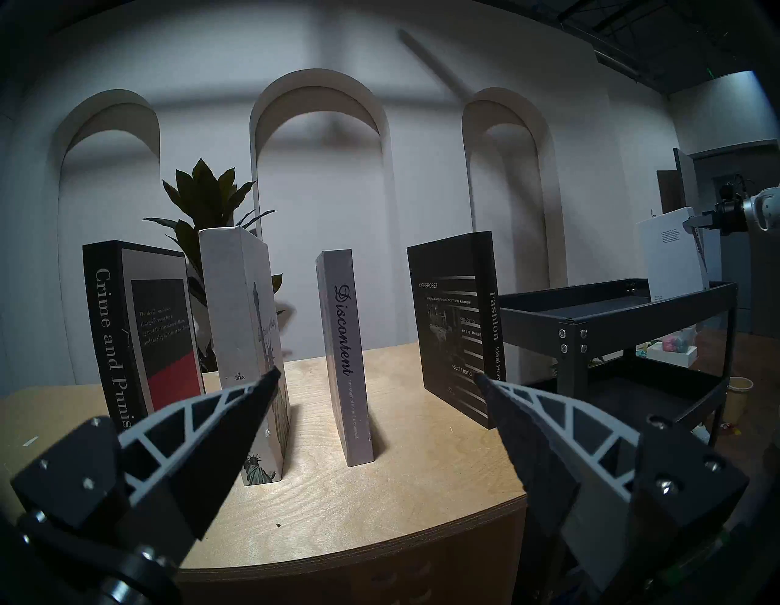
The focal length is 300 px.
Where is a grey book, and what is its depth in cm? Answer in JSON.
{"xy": [334, 263], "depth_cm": 29.9}
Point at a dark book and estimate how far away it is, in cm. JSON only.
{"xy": [453, 270], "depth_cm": 38.6}
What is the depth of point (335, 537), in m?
0.224
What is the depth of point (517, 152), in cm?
215.2
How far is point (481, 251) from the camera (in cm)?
34.5
